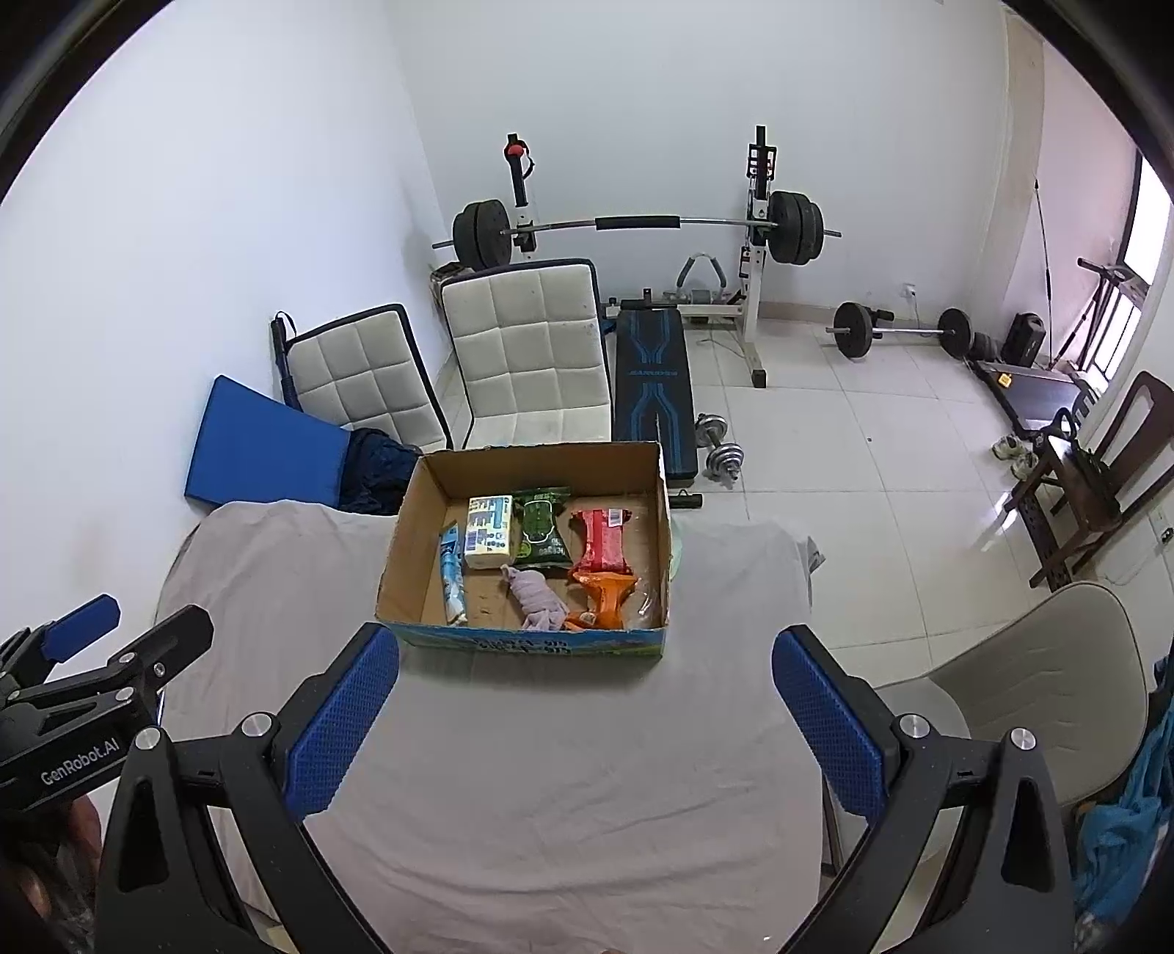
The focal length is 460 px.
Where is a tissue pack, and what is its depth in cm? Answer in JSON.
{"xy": [490, 541], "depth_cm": 55.0}
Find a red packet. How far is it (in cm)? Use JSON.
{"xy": [602, 544], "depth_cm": 54.6}
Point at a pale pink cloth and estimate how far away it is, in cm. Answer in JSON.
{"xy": [540, 597], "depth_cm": 51.1}
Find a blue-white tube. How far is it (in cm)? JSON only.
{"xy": [450, 579], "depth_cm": 54.9}
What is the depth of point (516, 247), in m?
1.667
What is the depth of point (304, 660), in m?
0.519
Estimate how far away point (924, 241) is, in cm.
148.6
